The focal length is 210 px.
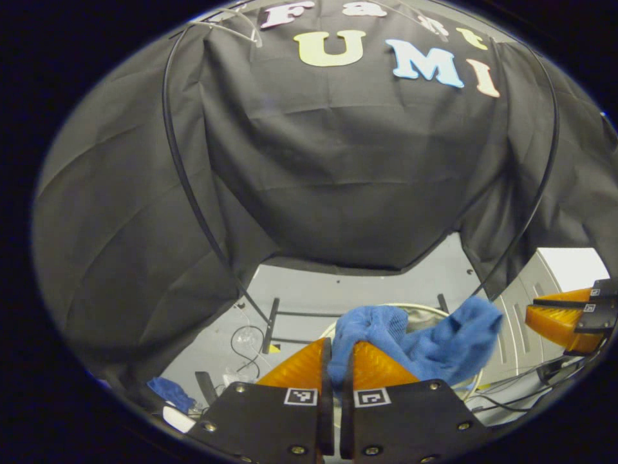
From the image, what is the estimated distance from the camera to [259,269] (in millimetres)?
1205

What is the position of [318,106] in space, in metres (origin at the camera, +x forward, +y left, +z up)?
(0.697, -0.023, 0.582)

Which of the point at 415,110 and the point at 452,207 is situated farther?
the point at 452,207

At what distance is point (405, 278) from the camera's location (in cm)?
102.5

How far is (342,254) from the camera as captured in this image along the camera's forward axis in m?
1.106

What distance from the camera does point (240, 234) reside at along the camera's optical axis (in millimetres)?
1079

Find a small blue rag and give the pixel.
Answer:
[168,392]

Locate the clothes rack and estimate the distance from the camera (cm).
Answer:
(184,180), 42.7 cm

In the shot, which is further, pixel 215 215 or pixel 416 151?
pixel 215 215

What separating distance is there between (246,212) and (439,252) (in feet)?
3.992

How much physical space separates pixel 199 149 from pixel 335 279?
103.6 cm

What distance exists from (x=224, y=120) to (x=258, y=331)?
1.126m

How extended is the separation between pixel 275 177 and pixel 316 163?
205 mm

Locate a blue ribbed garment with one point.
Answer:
[429,341]

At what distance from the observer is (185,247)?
85.3 cm

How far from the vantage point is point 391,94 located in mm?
611

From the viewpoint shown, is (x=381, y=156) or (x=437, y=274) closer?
(x=381, y=156)

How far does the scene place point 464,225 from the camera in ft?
3.530

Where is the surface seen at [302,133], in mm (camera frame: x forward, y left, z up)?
(771, 37, 465)

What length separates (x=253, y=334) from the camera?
82.5 centimetres
